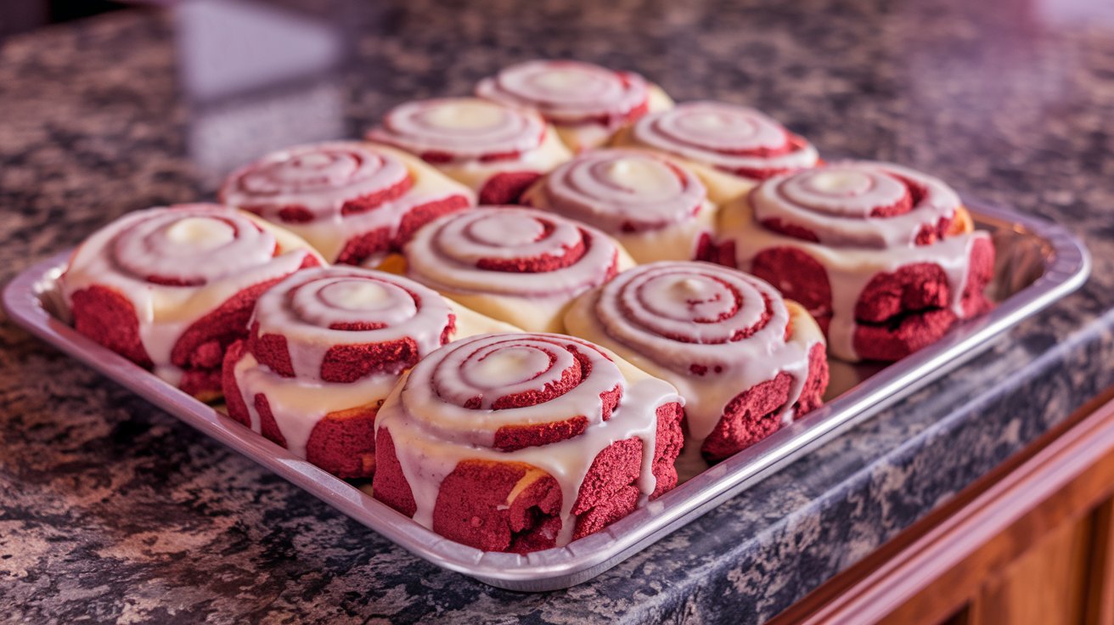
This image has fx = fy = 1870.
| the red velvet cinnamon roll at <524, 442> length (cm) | 9 |
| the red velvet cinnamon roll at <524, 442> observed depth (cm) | 55 |
